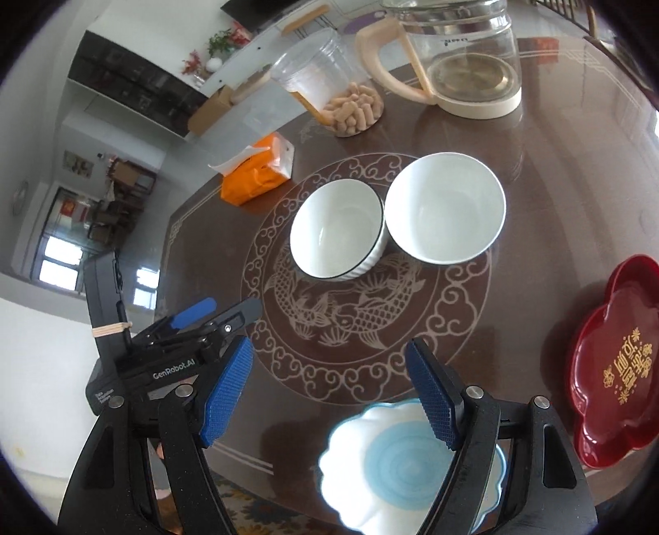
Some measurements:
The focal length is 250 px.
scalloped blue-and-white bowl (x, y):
(383, 465)
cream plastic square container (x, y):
not in the image
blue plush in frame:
no
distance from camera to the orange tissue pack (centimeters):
40.6
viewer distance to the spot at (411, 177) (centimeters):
23.0
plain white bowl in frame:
yes
